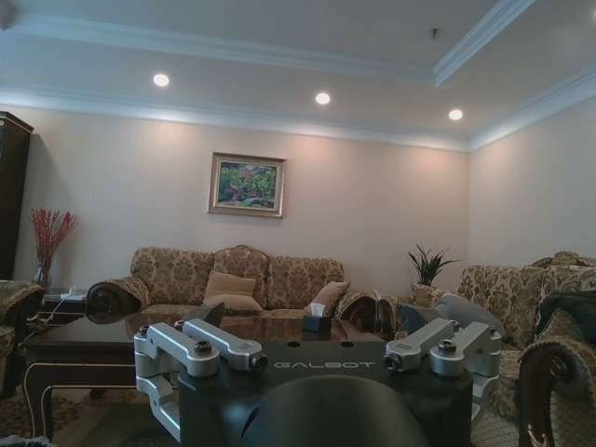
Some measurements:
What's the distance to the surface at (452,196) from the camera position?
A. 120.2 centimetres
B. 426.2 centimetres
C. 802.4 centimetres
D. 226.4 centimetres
B
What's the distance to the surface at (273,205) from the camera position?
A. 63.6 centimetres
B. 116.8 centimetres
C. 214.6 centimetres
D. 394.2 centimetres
D
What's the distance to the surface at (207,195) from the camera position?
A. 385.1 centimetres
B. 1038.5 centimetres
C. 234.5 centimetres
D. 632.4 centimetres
A
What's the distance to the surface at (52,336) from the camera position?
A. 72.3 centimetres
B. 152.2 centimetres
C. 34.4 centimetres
B
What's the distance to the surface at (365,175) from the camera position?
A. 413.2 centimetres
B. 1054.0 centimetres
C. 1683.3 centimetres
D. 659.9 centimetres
A
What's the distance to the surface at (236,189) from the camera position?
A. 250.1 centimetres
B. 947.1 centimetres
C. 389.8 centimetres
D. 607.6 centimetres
C
